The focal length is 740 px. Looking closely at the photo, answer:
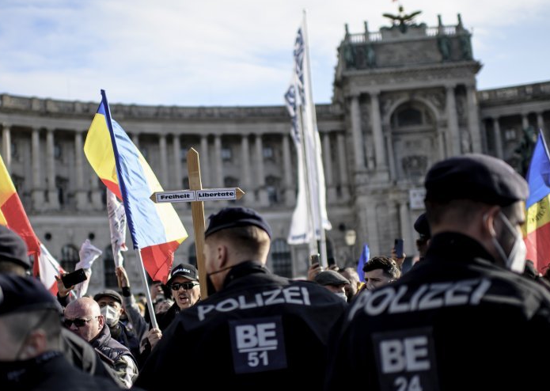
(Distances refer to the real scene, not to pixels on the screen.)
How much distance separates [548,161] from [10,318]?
14383 mm

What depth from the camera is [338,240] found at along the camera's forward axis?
56.4 metres

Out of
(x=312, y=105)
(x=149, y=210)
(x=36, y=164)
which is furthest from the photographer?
(x=36, y=164)

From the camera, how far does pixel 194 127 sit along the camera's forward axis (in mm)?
58318

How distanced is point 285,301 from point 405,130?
5474 centimetres

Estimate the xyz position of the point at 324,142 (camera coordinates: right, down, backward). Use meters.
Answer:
(3.98, -4.34, -60.25)

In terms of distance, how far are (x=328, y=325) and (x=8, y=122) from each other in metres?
51.8

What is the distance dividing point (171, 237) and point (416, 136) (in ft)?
164

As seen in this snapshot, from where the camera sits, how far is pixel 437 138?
5747 cm

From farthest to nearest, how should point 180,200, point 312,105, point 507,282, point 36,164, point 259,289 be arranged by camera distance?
point 36,164, point 312,105, point 180,200, point 259,289, point 507,282

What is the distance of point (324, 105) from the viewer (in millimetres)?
60635

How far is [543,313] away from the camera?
2.92 meters

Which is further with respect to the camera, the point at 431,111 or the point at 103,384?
the point at 431,111

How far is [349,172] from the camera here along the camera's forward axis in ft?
196

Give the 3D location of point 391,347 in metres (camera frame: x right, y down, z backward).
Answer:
(0.49, 0.64, -3.14)

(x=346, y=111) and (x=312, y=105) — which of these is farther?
(x=346, y=111)

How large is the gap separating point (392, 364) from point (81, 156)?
54740 millimetres

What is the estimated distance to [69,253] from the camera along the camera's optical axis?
172 ft

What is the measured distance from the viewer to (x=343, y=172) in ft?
196

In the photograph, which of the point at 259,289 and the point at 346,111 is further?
the point at 346,111

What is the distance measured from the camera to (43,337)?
128 inches

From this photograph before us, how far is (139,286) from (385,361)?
49062mm

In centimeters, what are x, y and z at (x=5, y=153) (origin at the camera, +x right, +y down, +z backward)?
(-1882, -290, -5154)
